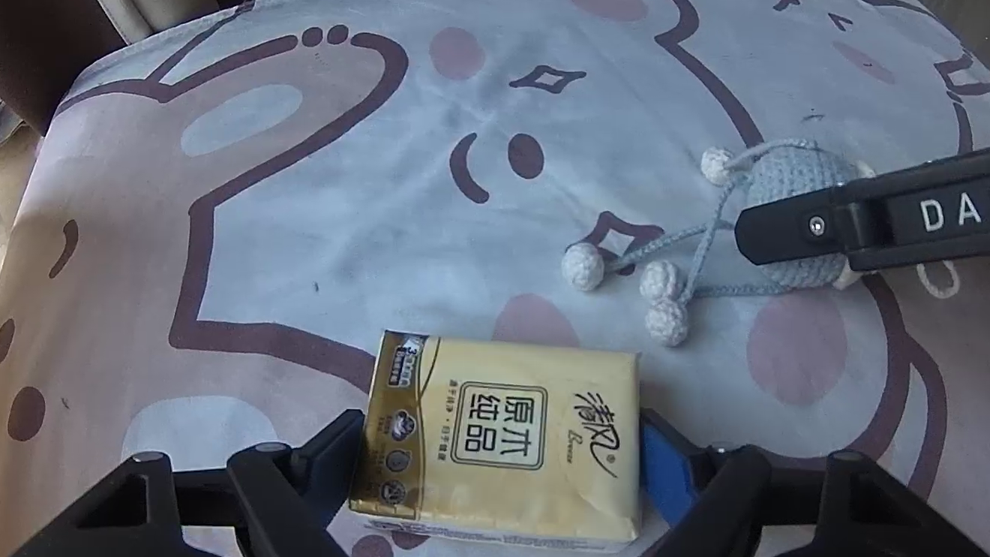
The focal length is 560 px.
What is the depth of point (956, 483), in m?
0.15
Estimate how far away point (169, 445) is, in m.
0.16
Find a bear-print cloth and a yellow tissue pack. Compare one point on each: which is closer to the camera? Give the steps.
Bear-print cloth: at (285, 178), depth: about 22.3 cm
Yellow tissue pack: at (498, 442), depth: about 12.7 cm
Comparison: 12.7 < 22.3
Answer: yellow tissue pack
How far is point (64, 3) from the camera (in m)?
0.23
